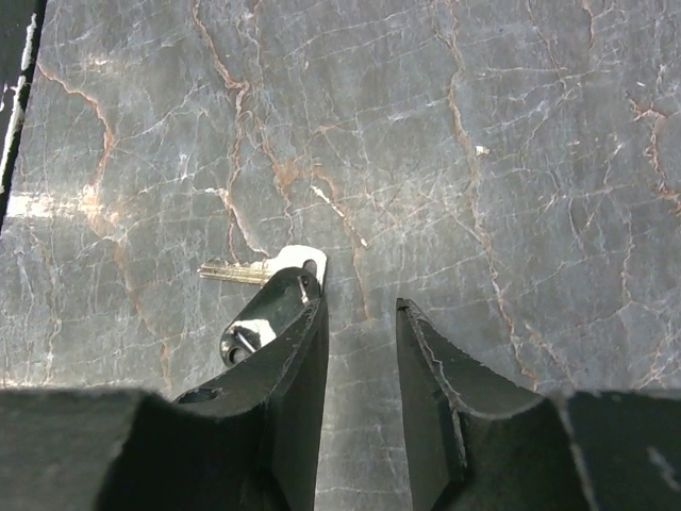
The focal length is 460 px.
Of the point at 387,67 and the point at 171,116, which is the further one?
the point at 171,116

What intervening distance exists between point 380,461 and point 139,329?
0.11 metres

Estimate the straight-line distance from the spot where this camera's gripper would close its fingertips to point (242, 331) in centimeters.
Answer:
5.4

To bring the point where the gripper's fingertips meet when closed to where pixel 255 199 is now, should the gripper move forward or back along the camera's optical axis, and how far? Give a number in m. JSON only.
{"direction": "forward", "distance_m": 0.040}

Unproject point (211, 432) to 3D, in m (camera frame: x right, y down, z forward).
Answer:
(-0.012, 0.017, 0.044)

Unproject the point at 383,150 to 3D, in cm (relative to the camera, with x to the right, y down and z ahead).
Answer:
(1.7, -4.1, 18.0)

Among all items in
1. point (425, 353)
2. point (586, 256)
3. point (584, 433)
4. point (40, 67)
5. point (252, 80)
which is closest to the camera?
point (584, 433)

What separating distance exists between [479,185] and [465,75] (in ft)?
0.15

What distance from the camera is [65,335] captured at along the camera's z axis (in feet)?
0.66

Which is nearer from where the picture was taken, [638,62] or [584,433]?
[584,433]

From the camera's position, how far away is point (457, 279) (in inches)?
6.49

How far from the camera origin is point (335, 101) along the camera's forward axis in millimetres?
188

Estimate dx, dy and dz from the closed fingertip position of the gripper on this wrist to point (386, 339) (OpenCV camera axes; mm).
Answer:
(10, 13, 18)

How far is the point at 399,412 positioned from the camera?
162 mm

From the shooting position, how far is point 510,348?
0.513ft

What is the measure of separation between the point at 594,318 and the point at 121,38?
0.23 m

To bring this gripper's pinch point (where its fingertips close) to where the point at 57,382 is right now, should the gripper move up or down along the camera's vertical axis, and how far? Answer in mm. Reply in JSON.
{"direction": "down", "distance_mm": 36}

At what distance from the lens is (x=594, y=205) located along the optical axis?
0.16 m

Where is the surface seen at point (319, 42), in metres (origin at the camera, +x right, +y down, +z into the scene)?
(-0.008, -0.090, 0.194)

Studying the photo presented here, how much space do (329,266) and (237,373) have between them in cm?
9.1

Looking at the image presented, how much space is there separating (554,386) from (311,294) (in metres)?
0.09

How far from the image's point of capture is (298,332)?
0.373ft

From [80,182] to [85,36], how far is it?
73mm

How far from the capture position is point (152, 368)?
188 mm

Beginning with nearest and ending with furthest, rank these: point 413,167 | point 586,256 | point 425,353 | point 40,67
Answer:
point 425,353 < point 586,256 < point 413,167 < point 40,67

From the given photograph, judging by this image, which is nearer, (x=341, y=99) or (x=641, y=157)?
(x=641, y=157)

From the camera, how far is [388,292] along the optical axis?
17.0 cm
